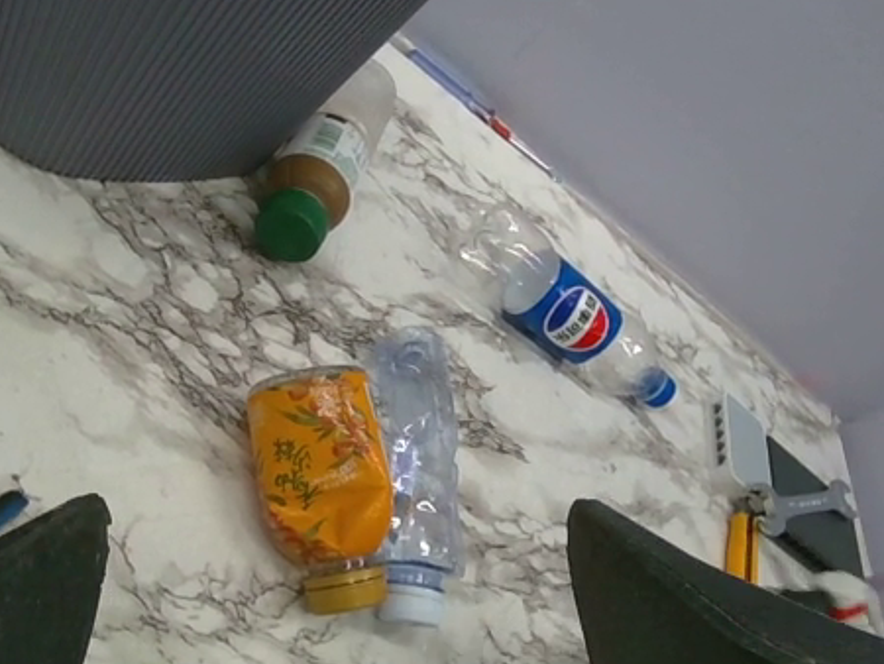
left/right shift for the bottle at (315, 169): Left by 2.6 cm
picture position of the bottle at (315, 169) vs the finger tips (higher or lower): Higher
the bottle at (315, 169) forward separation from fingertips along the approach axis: 31.5 cm
